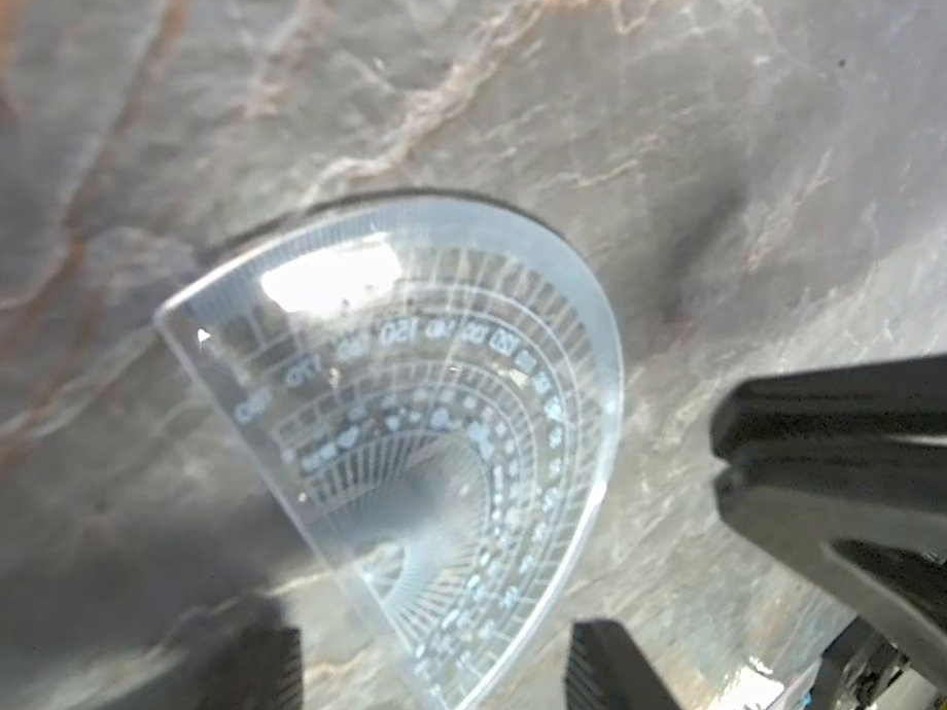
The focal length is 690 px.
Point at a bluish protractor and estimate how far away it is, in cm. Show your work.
Position in the image: (419, 428)
Opposite edges: (291, 523), (605, 301)
Apparent size = √((605 − 291)² + (523 − 301)²) = 385 px
Physical size ≈ 5.7 cm
Distance from the camera = focal length × physical size / apparent size = 690 × 5.7 / 385 = 10.2 cm
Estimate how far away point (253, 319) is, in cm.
7.5
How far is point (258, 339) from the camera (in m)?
0.08
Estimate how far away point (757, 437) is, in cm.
9.6
